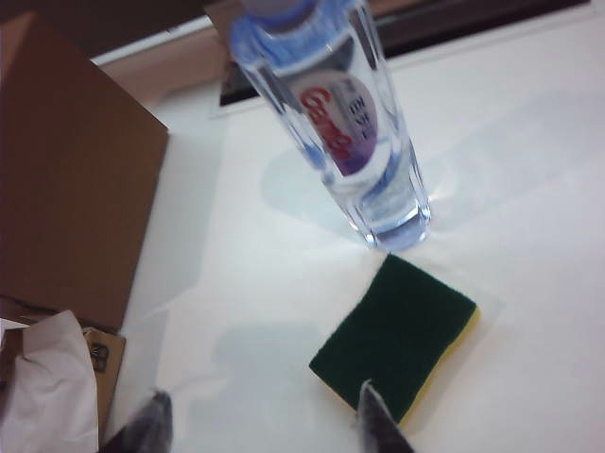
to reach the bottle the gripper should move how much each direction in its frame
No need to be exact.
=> Right 0.01 metres, then up 0.05 metres, then forward 0.12 metres.
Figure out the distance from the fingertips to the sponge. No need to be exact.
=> 0.21 metres.
